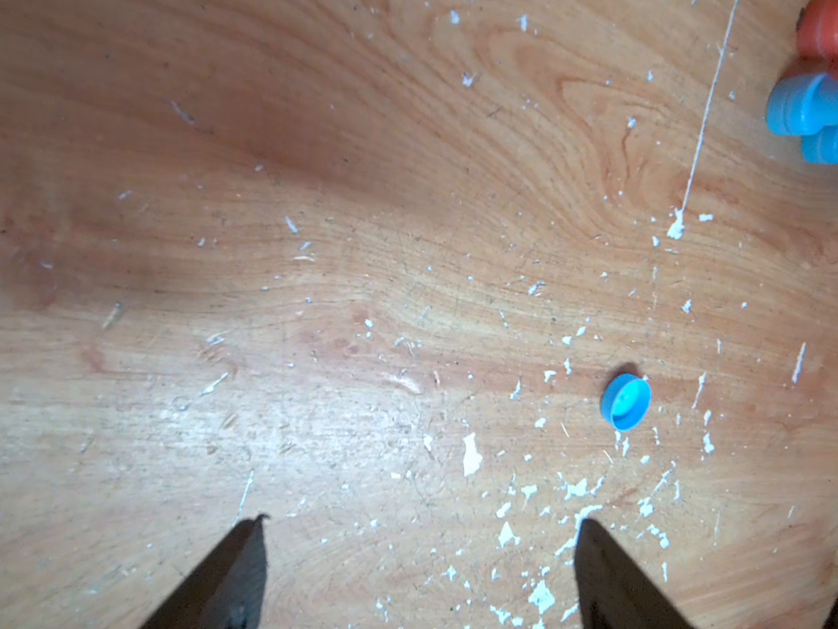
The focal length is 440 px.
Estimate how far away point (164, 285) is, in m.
0.126
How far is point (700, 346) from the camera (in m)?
0.244
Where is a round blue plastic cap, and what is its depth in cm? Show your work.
Pixel: (628, 396)
Edge pixels: (611, 424), (641, 379)
Size in pixels = sqrt((641 - 611)**2 + (424 - 379)**2) = 54 px
True size ~ 2.6 cm
Distance = focal length * true size / size in pixels = 440 * 2.6 / 54 = 21.2 cm
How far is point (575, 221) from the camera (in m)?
0.183
